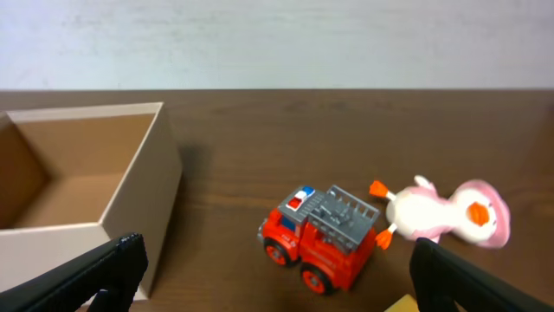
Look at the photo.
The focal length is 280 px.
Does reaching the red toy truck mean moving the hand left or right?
Right
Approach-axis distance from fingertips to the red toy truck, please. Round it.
0.10 metres
